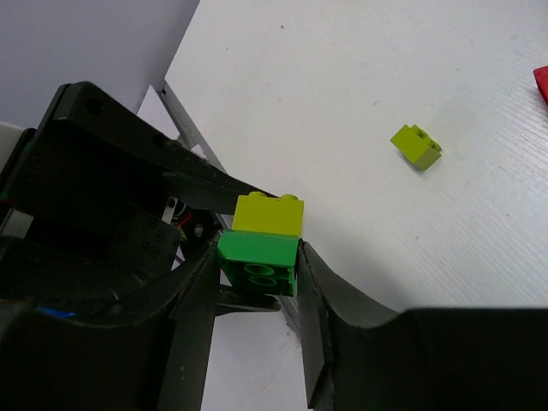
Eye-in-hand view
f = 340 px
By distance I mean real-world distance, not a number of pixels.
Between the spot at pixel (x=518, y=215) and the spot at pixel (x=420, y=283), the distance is nine centimetres.
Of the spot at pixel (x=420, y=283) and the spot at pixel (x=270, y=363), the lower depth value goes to the spot at pixel (x=420, y=283).
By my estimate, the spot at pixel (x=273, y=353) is forty-one centimetres from the camera.
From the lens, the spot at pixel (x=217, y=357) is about forty-eight centimetres away.
